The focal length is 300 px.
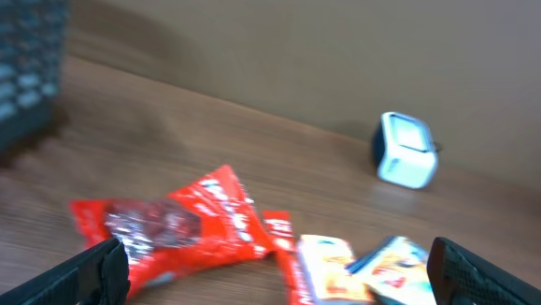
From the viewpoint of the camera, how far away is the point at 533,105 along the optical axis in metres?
0.593

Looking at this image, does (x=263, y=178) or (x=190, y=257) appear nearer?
(x=190, y=257)

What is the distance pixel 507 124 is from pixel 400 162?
1.028ft

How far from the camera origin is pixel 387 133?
52.7 centimetres

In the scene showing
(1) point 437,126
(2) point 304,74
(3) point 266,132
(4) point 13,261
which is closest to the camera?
(4) point 13,261

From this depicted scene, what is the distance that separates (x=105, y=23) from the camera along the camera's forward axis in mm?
563

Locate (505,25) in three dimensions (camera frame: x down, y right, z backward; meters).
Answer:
(-0.226, 0.421, -0.522)

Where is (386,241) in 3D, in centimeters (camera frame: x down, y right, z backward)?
(11.3, 14.7, -38.1)

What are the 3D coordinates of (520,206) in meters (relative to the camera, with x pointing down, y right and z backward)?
(0.110, 0.513, -0.603)

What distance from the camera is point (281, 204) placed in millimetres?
393

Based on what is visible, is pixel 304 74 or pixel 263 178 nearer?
pixel 263 178

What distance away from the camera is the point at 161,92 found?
1.847 ft

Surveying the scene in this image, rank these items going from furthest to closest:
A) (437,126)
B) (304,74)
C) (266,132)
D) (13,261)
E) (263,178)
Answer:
(437,126) → (304,74) → (266,132) → (263,178) → (13,261)

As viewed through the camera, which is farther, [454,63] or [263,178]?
[454,63]

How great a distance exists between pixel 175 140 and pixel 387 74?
413 mm

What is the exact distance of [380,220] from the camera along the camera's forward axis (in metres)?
0.425

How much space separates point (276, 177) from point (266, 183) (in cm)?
2.4

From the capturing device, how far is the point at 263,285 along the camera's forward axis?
0.287m

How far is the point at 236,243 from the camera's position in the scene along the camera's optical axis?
283 millimetres

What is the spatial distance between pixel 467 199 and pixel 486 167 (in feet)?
0.591

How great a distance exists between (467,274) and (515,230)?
58.5 centimetres

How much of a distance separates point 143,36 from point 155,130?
233 mm

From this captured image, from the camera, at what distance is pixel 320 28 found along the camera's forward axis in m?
0.545
